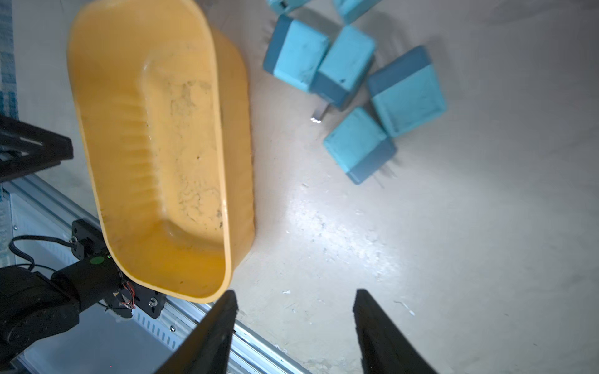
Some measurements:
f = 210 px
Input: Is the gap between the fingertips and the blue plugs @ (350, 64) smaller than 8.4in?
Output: Yes
